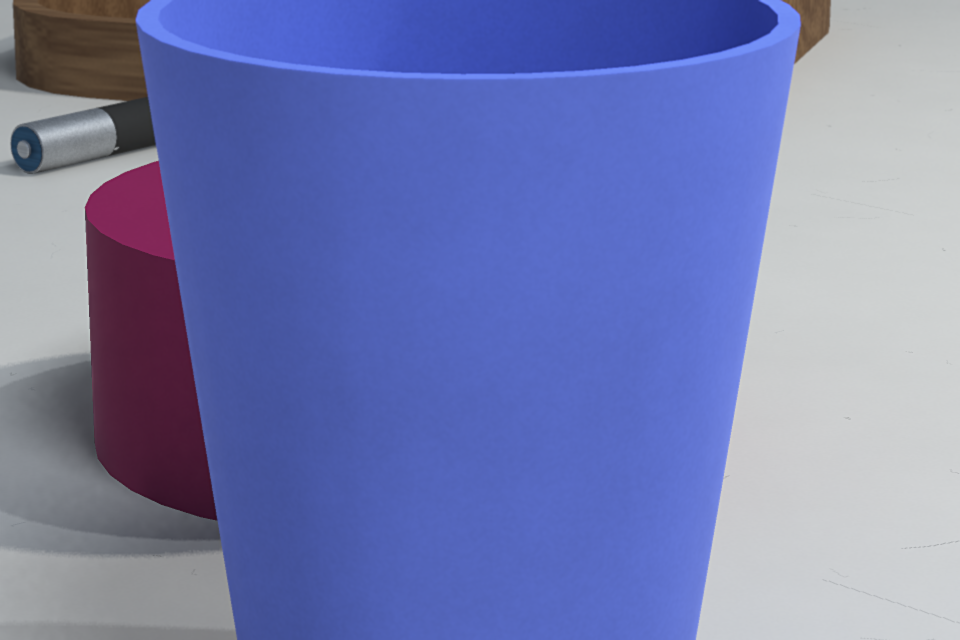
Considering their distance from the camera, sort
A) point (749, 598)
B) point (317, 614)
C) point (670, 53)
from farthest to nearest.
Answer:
point (749, 598) > point (670, 53) > point (317, 614)

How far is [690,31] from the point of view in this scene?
38.4 centimetres

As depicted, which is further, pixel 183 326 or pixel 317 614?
pixel 183 326

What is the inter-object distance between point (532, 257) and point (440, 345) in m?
0.017

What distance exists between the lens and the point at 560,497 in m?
0.339

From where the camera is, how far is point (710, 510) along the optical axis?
1.195 ft

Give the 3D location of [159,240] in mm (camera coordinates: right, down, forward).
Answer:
(-59, -15, 473)

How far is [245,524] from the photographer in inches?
14.06

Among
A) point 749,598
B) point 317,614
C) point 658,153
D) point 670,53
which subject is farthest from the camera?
point 749,598

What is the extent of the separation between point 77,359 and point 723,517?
16.1cm

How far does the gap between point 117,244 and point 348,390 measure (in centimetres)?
14.8

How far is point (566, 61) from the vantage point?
0.398 meters

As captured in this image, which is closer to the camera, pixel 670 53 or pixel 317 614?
pixel 317 614

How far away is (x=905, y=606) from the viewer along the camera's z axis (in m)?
0.434

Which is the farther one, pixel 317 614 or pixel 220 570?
pixel 220 570

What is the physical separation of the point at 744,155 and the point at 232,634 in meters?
0.134

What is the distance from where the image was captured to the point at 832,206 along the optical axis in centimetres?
69.2

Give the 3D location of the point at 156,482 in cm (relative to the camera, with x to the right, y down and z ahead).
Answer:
(-6.0, 3.0, 47.7)

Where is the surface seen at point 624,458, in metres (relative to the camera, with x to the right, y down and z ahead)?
(0.019, 0.018, 0.342)

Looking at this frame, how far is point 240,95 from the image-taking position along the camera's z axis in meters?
0.325

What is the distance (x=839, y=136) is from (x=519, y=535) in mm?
452

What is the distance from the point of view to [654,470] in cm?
34.6

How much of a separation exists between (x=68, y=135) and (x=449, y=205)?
0.420m
